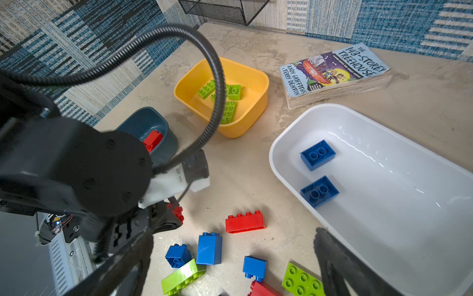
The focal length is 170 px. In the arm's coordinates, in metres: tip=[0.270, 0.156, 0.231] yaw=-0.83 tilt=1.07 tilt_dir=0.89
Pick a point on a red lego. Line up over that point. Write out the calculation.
Red lego: at (250, 222)
Where the gripper would land: (271, 257)
Offset right in the picture ≈ -0.027 m
Offset up in the picture ≈ 0.046 m
Picture right, in the arm's axes = (cos(yaw), sin(yaw)) = (cos(-0.83), sin(-0.83)) = (0.675, -0.738)
Picture up, in the arm's axes = (-sin(yaw), cos(yaw)) = (0.738, 0.675)
Move = offset right × picture right + offset up × picture up = -0.027 × (0.675, -0.738) + 0.046 × (0.738, 0.675) = (0.016, 0.051) m
New position = tip + move = (0.270, 0.156) + (0.016, 0.051) = (0.286, 0.207) m
Length of the move = √(0.016² + 0.051²) = 0.053 m
Already lined up (within 0.02 m)? 0.053 ≥ 0.02, so no
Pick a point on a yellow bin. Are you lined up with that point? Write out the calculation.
Yellow bin: at (253, 79)
Where the gripper would land: (271, 257)
Offset right in the picture ≈ 0.004 m
Offset up in the picture ≈ 0.355 m
Picture right, in the arm's axes = (cos(yaw), sin(yaw)) = (cos(-0.83), sin(-0.83)) = (0.675, -0.738)
Picture up, in the arm's axes = (-sin(yaw), cos(yaw)) = (0.738, 0.675)
Move = offset right × picture right + offset up × picture up = 0.004 × (0.675, -0.738) + 0.355 × (0.738, 0.675) = (0.265, 0.237) m
New position = tip + move = (0.270, 0.156) + (0.265, 0.237) = (0.535, 0.393) m
Length of the move = √(0.265² + 0.237²) = 0.356 m
Lined up (within 0.02 m)? 0.356 ≥ 0.02, so no
